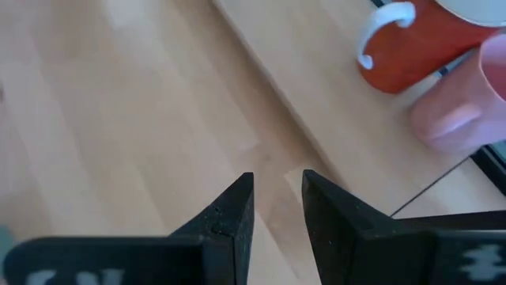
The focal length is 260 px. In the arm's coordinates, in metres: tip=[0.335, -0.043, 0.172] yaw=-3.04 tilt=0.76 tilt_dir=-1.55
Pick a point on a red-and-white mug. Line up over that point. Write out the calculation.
Red-and-white mug: at (411, 47)
Spot straight below the gripper: (250, 226)
Gap right in the image ≈ 0.147 m
Gap up in the image ≈ 0.152 m
Image right, in the arm's axes = (cos(yaw), sin(yaw)) = (cos(-3.04), sin(-3.04)) = (-0.995, -0.101)
Image up, in the arm's axes = (-sin(yaw), cos(yaw)) = (0.101, -0.995)
Move = gap right * image right + gap up * image up = 0.147 * (-0.995, -0.101) + 0.152 * (0.101, -0.995) = (-0.131, -0.166) m
New position = tip + move = (0.335, -0.043) + (-0.131, -0.166) = (0.204, -0.209) m
Distance to move = sqrt((-0.131)^2 + (-0.166)^2) = 0.211 m
Lined up before the move (within 0.02 m)? 0.211 >= 0.02, so no
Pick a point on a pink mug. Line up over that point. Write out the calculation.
Pink mug: at (466, 104)
Spot straight below the gripper: (250, 226)
Gap right in the image ≈ 0.181 m
Gap up in the image ≈ 0.091 m
Image right, in the arm's axes = (cos(yaw), sin(yaw)) = (cos(-3.04), sin(-3.04)) = (-0.995, -0.101)
Image up, in the arm's axes = (-sin(yaw), cos(yaw)) = (0.101, -0.995)
Move = gap right * image right + gap up * image up = 0.181 * (-0.995, -0.101) + 0.091 * (0.101, -0.995) = (-0.171, -0.109) m
New position = tip + move = (0.335, -0.043) + (-0.171, -0.109) = (0.164, -0.152) m
Distance to move = sqrt((-0.171)^2 + (-0.109)^2) = 0.203 m
Lined up before the move (within 0.02 m)? 0.203 >= 0.02, so no
